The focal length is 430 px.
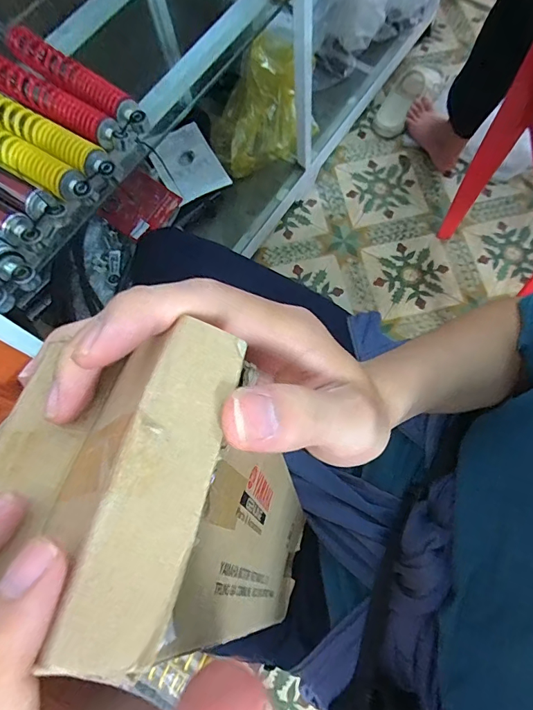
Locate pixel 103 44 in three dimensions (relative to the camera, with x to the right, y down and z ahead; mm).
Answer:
(-344, -661, 989)

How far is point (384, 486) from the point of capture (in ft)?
1.345

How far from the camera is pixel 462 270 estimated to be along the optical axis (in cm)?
106.1

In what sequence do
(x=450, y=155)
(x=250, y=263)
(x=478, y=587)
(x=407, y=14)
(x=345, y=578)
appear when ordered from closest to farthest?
(x=478, y=587), (x=345, y=578), (x=250, y=263), (x=407, y=14), (x=450, y=155)

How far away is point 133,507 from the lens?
4.35 inches

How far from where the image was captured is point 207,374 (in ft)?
0.426

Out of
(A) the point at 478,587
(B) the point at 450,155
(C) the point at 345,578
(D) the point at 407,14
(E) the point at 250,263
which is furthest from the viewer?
(B) the point at 450,155

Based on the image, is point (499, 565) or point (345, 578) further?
point (345, 578)

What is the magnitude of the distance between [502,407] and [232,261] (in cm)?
36.8

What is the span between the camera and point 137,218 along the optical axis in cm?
95.0

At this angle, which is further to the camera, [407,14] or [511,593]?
[407,14]

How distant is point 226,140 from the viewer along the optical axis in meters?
1.035

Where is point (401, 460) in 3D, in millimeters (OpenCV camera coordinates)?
(136, 106, 413)

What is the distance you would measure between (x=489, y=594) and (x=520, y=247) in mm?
1012

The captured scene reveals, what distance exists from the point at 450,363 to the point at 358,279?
32.58 inches

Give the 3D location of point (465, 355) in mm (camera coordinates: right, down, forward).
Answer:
(142, 1, 293)

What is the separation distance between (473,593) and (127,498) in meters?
0.317

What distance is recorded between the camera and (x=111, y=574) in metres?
0.103

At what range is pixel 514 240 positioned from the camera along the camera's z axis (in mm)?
1070

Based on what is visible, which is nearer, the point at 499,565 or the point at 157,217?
the point at 499,565

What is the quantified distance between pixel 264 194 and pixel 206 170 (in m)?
0.148

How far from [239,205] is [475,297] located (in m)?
0.624

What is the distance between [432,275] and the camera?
1.068 meters
